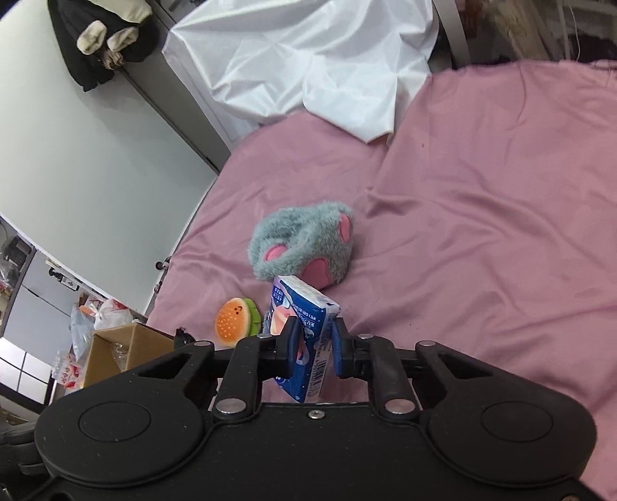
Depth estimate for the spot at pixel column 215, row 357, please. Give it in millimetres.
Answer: ~88 mm
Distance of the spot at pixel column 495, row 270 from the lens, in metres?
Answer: ~0.177 m
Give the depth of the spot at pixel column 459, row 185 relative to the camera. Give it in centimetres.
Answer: ~23.4 cm
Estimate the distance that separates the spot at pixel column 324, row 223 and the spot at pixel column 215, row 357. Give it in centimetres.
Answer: ~16.4 cm
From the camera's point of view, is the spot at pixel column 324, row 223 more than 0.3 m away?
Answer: No
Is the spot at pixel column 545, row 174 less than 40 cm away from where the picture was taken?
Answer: Yes
